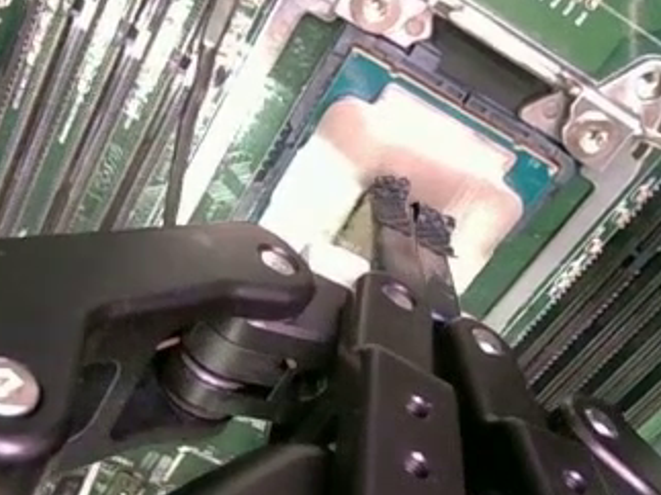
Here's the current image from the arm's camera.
[request] How far back from the lens is the spot at [207, 344] in inches? No need to be exact. Just the number.
[reply] 4
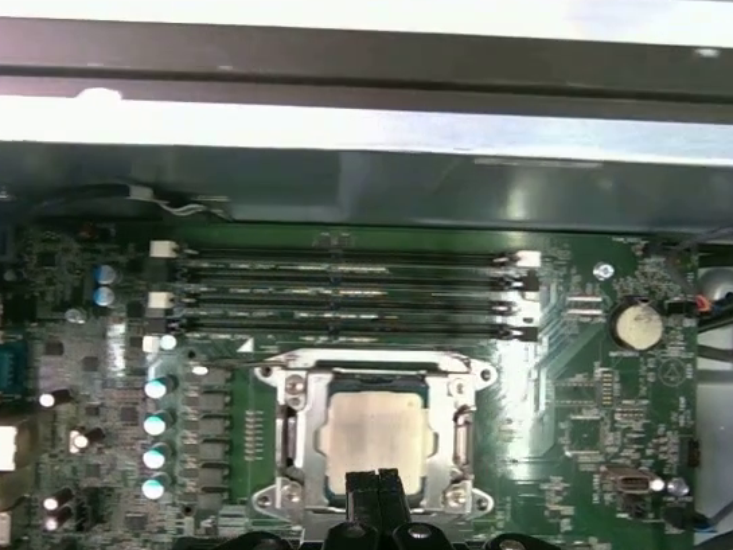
[request] How far back from the lens is the coin battery near [640, 323] in inches? No need to be exact. Just the number.
[reply] 9
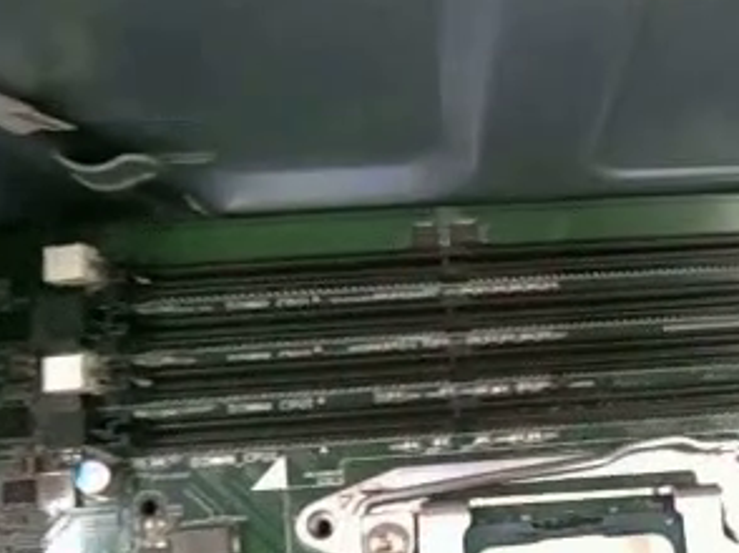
[request] How far back from the lens is the thin metal lever near [549, 471] in inches? No need to be exact. Just the number.
[reply] 7
